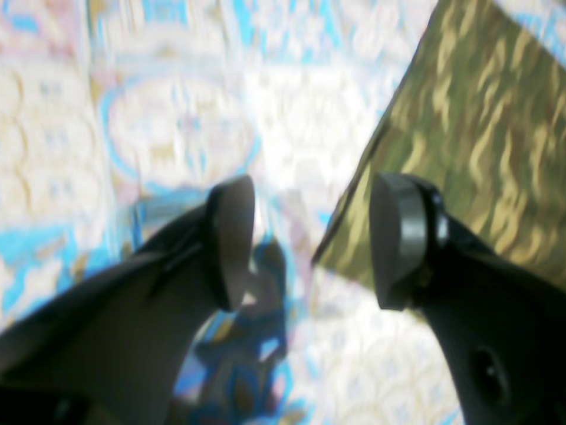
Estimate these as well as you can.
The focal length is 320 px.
Operator: I'd like the distance from the camera to the spot at pixel x=476, y=350. Tell me briefly.
Robot: It's 6.5cm away.
Operator: I'd like the distance from the camera to the spot at pixel x=387, y=399. Tell me briefly.
Robot: It's 18.7cm away.
Operator: I'd like the distance from the camera to the spot at pixel x=214, y=138. Tell me briefly.
Robot: It's 20.7cm away.
